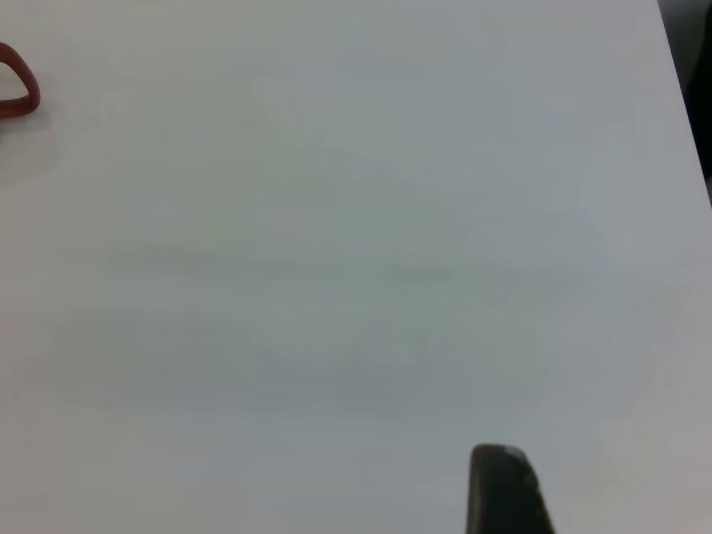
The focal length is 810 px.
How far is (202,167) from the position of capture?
55.6cm

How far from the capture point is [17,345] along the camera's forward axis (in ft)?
1.590

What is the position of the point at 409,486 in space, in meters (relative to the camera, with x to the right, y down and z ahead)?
(0.030, 0.126, 0.463)

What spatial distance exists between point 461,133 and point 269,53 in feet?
0.513

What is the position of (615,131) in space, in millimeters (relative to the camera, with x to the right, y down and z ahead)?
(189, -99, 603)

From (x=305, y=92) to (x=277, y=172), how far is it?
75mm

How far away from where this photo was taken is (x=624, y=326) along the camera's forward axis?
52.6 centimetres

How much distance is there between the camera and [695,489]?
0.477 m

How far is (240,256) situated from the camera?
0.526 meters

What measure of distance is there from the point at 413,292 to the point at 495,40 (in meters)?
0.234

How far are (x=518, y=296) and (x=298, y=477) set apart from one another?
18.5 cm

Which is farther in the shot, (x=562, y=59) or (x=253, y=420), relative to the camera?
(x=562, y=59)

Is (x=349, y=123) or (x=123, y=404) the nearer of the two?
(x=123, y=404)

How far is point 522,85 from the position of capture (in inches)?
24.28

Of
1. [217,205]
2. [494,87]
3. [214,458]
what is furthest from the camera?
[494,87]

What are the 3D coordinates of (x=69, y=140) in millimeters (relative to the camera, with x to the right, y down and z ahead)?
(-197, -87, 558)

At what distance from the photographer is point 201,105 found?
58.2 centimetres

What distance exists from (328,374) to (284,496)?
0.077 meters

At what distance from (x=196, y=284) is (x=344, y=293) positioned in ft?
0.310

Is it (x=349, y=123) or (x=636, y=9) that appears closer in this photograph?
(x=349, y=123)

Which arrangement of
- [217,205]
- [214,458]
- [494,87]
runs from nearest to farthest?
[214,458] → [217,205] → [494,87]

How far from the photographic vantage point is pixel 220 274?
1.700ft

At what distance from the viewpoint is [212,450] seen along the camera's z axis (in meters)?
0.464
